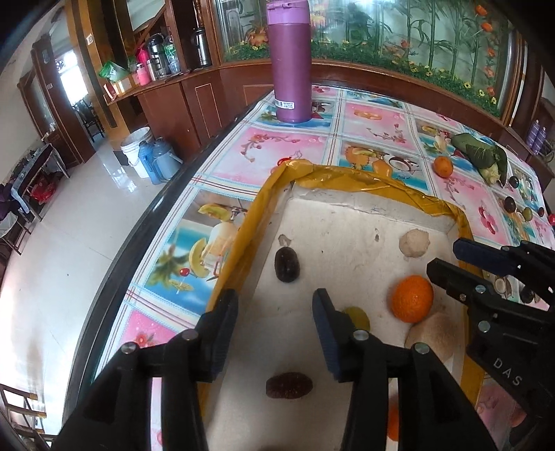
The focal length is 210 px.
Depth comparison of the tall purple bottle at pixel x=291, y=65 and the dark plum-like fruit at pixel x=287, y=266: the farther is the tall purple bottle.
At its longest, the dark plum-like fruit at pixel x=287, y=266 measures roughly 0.027 m.
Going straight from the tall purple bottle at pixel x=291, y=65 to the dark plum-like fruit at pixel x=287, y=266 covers 0.285 m.
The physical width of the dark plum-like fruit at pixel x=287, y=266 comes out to 0.018 m.
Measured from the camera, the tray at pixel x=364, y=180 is 0.166 m away.
